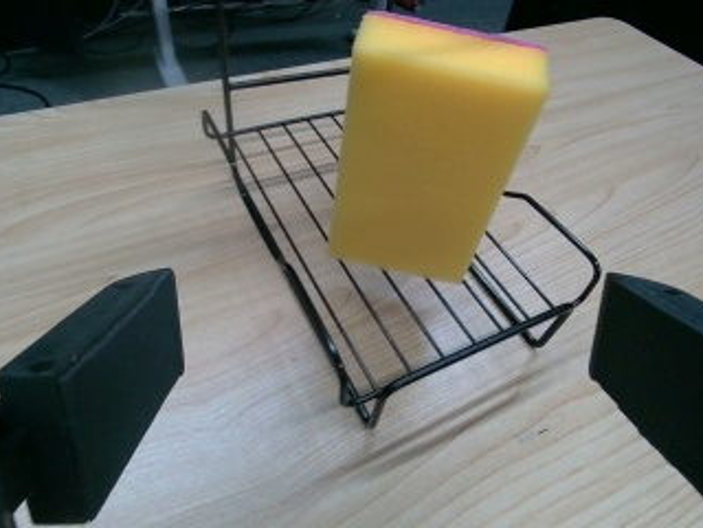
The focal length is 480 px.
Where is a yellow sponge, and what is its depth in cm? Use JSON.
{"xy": [449, 82], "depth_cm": 16.2}
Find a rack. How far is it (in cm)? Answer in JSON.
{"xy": [398, 324], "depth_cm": 26.3}
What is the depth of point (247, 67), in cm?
164.8
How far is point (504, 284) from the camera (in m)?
0.288
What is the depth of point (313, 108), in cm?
38.6
